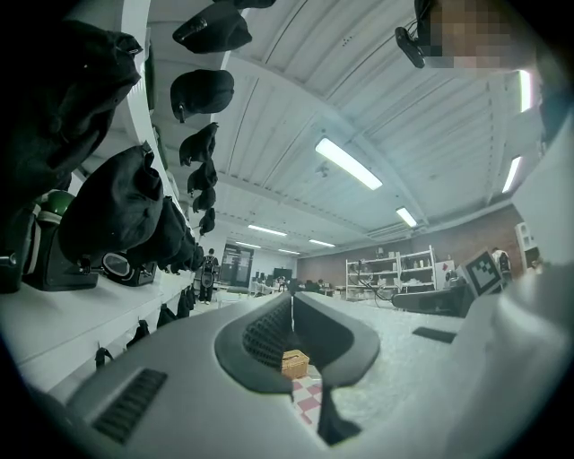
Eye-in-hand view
More than 1.5 m between the camera and the spot at pixel 280,168? Answer: Yes
I'm wondering how far the spot at pixel 280,168 is from the spot at pixel 234,213. I need it in metres. Use a full sentence. Answer: The spot at pixel 234,213 and the spot at pixel 280,168 are 2.32 m apart.
camera to the spot at pixel 234,213 distance pls
I need it in metres. Use a full sentence. Answer: Looking through the camera, the spot at pixel 234,213 is about 3.84 m away.
whats closer to the camera the spot at pixel 257,103 or the spot at pixel 376,253
Use a full sentence. Answer: When the spot at pixel 257,103 and the spot at pixel 376,253 are compared by distance to the camera, the closer is the spot at pixel 257,103.
Compared with the spot at pixel 330,238, is the spot at pixel 300,172 farther from the camera? Answer: No
What's the distance to the spot at pixel 291,196 from the camera position in metres? Use a full sentence. Answer: The spot at pixel 291,196 sits 2.88 m from the camera.
How far is the spot at pixel 330,238 to the spot at pixel 257,103 in metres? Use a full sentence. Answer: distance from the spot at pixel 330,238 to the spot at pixel 257,103 is roughly 4.48 m
